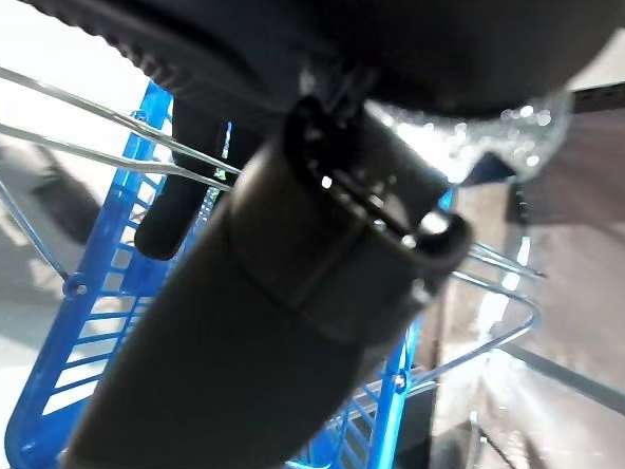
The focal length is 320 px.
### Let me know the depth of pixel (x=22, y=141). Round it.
I'd estimate 0.42 meters.

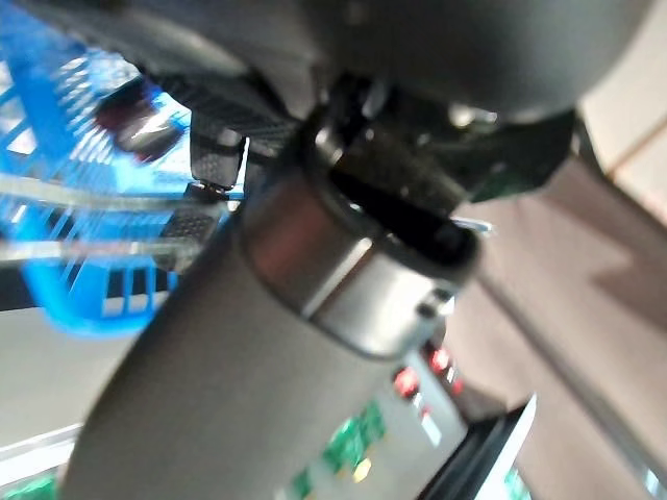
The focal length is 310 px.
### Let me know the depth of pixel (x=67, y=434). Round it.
I'd estimate 0.37 meters.

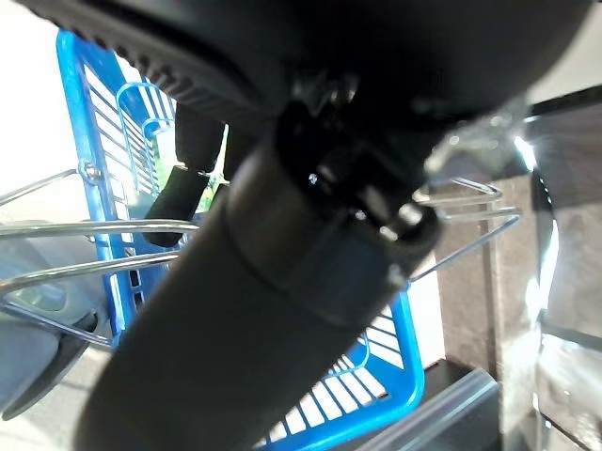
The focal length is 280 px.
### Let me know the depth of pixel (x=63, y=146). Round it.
I'd estimate 0.36 meters.

